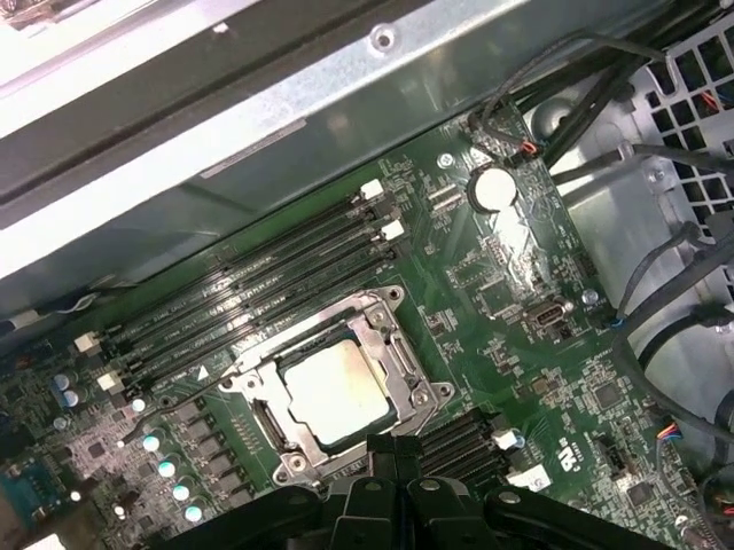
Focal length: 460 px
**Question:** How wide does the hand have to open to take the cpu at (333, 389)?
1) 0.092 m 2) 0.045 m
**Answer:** 2

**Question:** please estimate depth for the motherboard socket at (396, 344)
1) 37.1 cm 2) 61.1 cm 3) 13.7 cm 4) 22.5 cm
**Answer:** 4

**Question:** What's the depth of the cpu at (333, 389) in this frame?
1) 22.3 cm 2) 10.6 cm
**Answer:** 1

